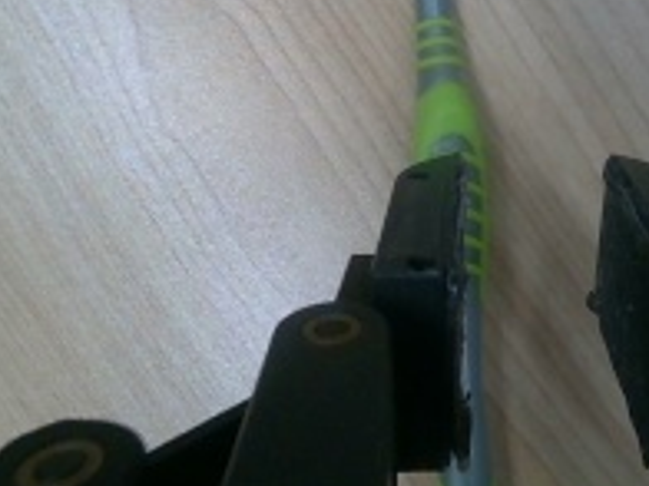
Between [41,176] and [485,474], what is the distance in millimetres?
99

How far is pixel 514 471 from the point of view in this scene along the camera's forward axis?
13.6 cm

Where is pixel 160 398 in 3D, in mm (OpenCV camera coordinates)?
(-30, 29, 146)

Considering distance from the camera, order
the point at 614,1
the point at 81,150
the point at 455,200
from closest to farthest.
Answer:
the point at 455,200 < the point at 614,1 < the point at 81,150

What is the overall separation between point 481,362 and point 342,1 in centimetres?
7.2

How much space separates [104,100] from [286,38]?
3.6 cm

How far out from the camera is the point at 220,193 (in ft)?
0.459

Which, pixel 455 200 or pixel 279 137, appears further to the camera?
pixel 279 137

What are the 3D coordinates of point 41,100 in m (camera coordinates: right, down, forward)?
(-0.051, -0.027, 0.144)

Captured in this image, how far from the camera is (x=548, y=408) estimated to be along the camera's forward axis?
0.133 metres

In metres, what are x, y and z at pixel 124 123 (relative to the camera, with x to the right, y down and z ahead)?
(-0.036, -0.022, 0.142)

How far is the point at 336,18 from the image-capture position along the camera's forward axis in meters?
0.133

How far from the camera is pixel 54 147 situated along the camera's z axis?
5.68 inches

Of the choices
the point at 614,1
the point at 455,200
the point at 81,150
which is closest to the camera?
the point at 455,200

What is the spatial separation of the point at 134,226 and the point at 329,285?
38 mm

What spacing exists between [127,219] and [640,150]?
97mm

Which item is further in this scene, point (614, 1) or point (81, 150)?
point (81, 150)

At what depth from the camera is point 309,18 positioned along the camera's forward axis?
0.438 ft

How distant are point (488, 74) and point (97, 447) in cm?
9.3

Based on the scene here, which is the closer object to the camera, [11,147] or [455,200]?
[455,200]

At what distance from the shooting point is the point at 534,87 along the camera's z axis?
0.127 m

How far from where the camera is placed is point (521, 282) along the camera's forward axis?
0.432 ft

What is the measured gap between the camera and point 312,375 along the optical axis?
66 mm
